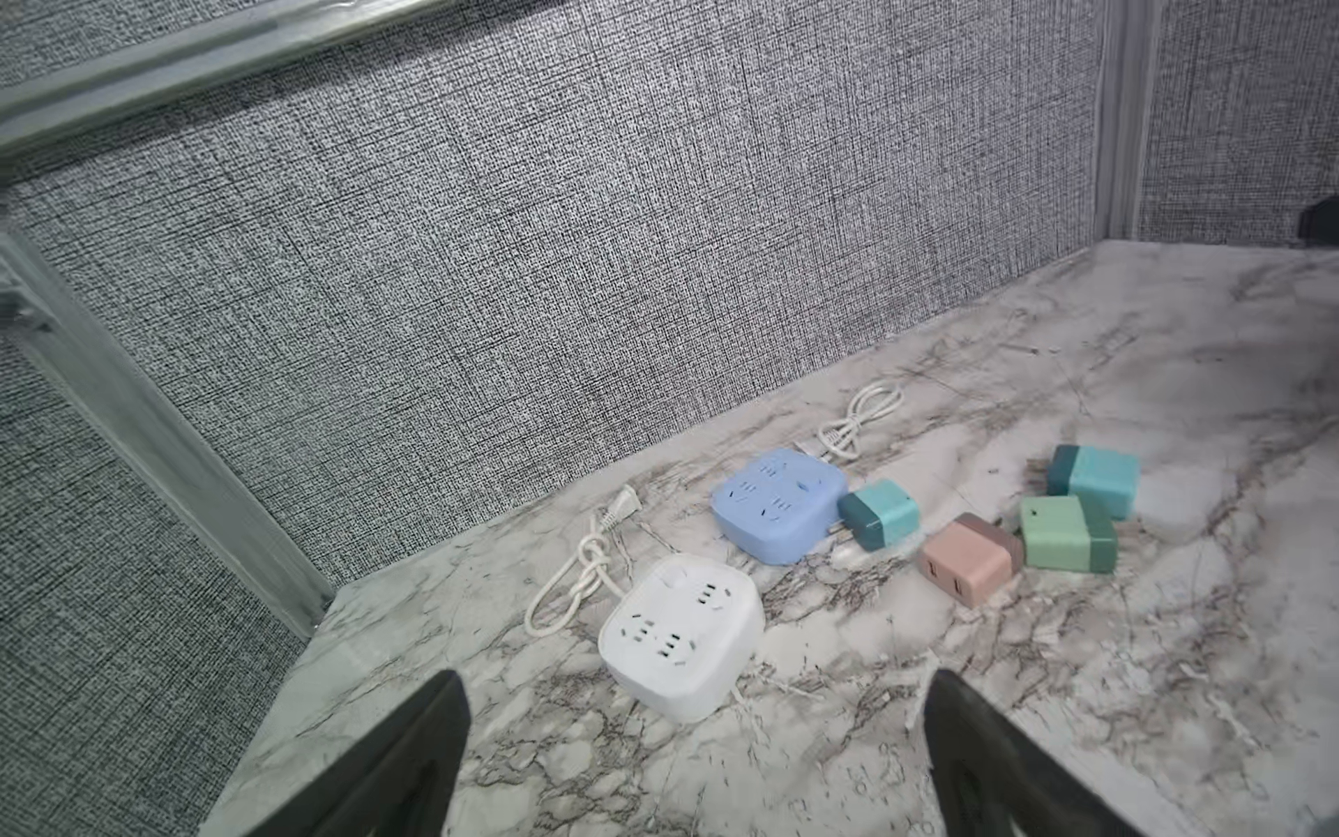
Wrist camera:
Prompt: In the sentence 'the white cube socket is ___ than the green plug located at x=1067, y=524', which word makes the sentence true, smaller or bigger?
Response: Bigger.

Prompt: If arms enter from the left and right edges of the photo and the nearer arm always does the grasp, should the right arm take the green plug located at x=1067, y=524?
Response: Yes.

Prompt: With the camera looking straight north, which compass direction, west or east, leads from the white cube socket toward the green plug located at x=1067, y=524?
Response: East.

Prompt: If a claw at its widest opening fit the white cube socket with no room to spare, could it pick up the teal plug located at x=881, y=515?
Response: Yes.

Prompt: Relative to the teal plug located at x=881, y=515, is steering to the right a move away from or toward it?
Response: Toward.

